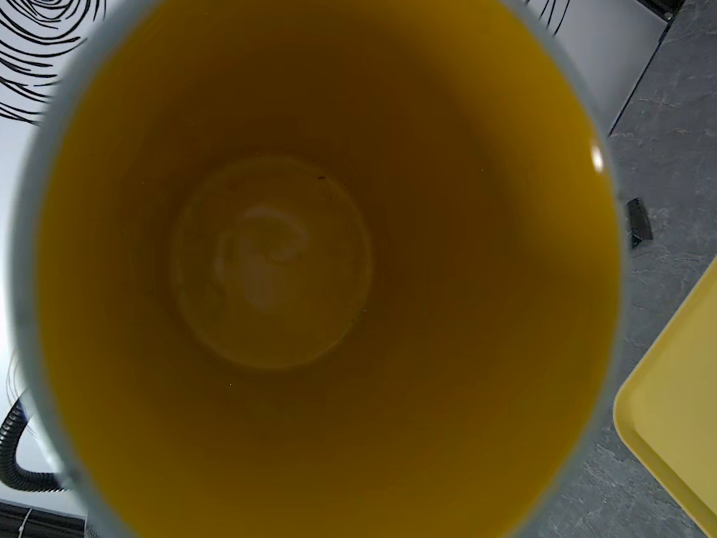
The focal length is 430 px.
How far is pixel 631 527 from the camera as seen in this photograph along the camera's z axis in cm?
36.1

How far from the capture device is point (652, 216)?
0.45 metres

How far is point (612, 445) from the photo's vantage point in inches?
15.79

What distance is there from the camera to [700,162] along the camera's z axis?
16.36 inches

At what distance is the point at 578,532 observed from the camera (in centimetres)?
40.2

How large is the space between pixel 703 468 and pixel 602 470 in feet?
0.30

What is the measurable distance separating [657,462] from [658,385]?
61 mm

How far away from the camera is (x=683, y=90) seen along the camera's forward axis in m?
0.46

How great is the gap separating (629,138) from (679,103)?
5.9cm

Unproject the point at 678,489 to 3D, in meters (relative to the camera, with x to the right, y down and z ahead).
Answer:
(0.246, 0.159, 0.330)

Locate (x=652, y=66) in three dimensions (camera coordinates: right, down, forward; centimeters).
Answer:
(35.1, -22.7, 51.5)

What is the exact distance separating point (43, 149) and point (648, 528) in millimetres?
456

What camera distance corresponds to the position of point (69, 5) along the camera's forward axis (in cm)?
48.1

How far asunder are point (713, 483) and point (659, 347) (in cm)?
10.6

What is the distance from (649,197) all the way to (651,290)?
4.00 inches

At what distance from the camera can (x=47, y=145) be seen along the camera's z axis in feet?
0.15

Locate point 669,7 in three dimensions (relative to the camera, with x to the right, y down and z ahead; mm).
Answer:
(397, -313, 549)

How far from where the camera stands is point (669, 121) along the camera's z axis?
464 millimetres
